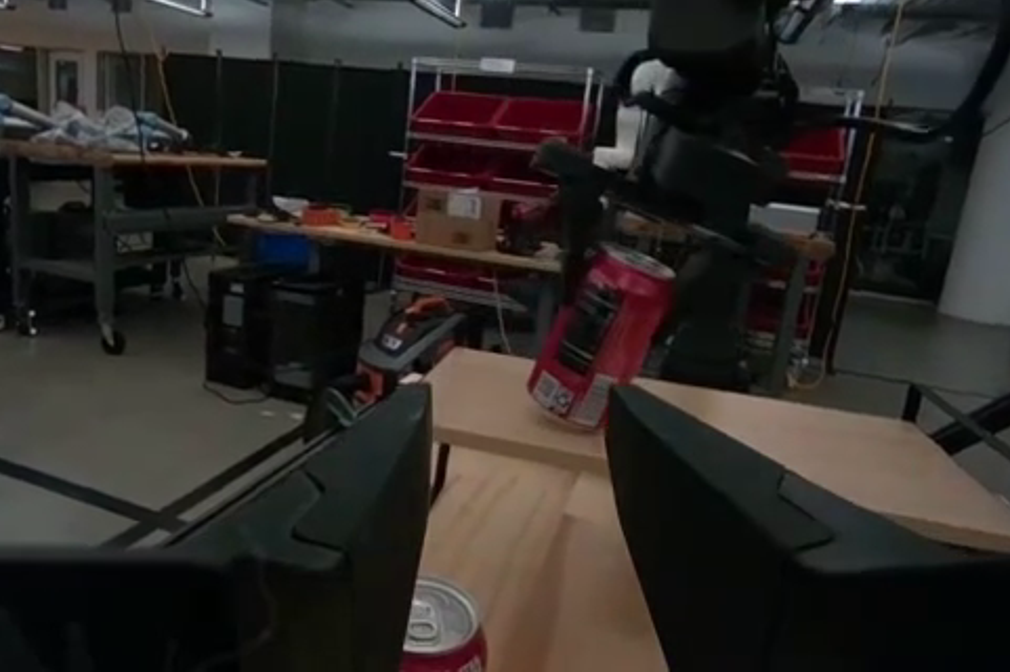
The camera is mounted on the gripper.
narrower than 4 cm, the red can at 595,349?
1) Yes
2) No
Answer: 2) No
How long do you think the red can at 595,349 is?
1) 13.1 cm
2) 21.1 cm
Answer: 1) 13.1 cm
